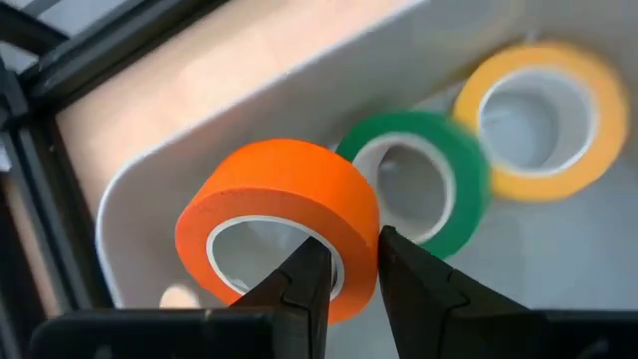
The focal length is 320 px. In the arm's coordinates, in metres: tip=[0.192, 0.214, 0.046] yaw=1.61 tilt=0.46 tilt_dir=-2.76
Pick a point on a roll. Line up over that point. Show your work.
Roll: pixel (543, 91)
Where the gripper would land: (351, 239)
Gap right in the picture ≈ 0.078 m
Gap up in the picture ≈ 0.059 m
Picture right, in the arm's axes = (cos(yaw), sin(yaw)) = (cos(1.61), sin(1.61)) = (-0.039, 0.999)
Picture up, in the arm's axes = (-sin(yaw), cos(yaw)) = (-0.999, -0.039)
Move = gap right * picture right + gap up * picture up = 0.078 * (-0.039, 0.999) + 0.059 * (-0.999, -0.039) = (-0.062, 0.076) m
New position = tip + move = (0.192, 0.214) + (-0.062, 0.076) = (0.130, 0.290) m
Distance to move = sqrt((-0.062)^2 + 0.076^2) = 0.098 m
Already lined up (within 0.02 m)? 0.098 >= 0.02, so no
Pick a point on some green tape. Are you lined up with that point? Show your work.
Green tape: pixel (426, 129)
Where the gripper would land: (351, 239)
Gap right in the picture ≈ 0.027 m
Gap up in the picture ≈ 0.038 m
Picture right, in the arm's axes = (cos(yaw), sin(yaw)) = (cos(1.61), sin(1.61)) = (-0.039, 0.999)
Picture up, in the arm's axes = (-sin(yaw), cos(yaw)) = (-0.999, -0.039)
Move = gap right * picture right + gap up * picture up = 0.027 * (-0.039, 0.999) + 0.038 * (-0.999, -0.039) = (-0.039, 0.025) m
New position = tip + move = (0.192, 0.214) + (-0.039, 0.025) = (0.153, 0.239) m
Distance to move = sqrt((-0.039)^2 + 0.025^2) = 0.046 m
Lined up (within 0.02 m)? 0.046 >= 0.02, so no
